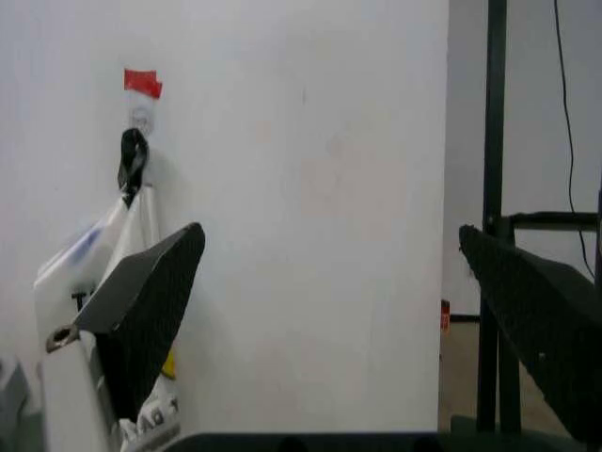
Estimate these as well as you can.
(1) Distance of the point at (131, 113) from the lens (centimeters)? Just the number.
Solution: 48.0
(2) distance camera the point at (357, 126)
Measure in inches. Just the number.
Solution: 20.0
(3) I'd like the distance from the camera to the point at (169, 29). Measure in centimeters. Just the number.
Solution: 48.7
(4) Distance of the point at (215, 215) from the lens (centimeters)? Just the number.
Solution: 49.1
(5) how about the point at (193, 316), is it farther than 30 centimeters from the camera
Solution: Yes.
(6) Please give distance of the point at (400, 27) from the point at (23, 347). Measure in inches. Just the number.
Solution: 28.1
